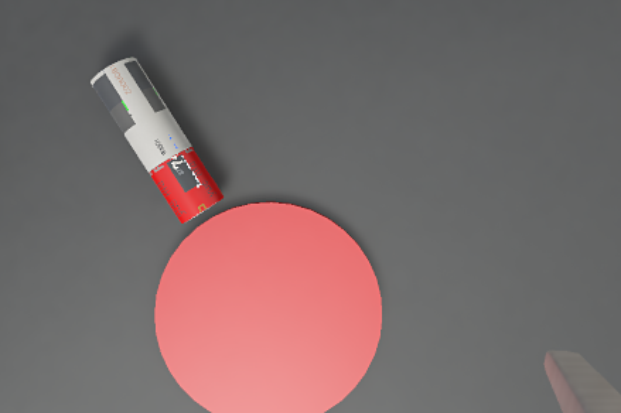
<question>The coaster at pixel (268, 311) is how far from the camera?</question>
<answer>26 cm</answer>
<question>Estimate how much forward motion is left before the fingertips draw level with the battery.</question>
<answer>13 cm</answer>
<question>If I'm looking through this camera, how far away is the spot at pixel (119, 195)?</question>
<answer>26 cm</answer>
<question>By how much should the gripper move forward to bring its tips level with the spot at pixel (526, 235)?</question>
<answer>14 cm</answer>
<question>teleop check: sideways distance from claw to the spot at pixel (119, 195)?</question>
<answer>left 8 cm</answer>
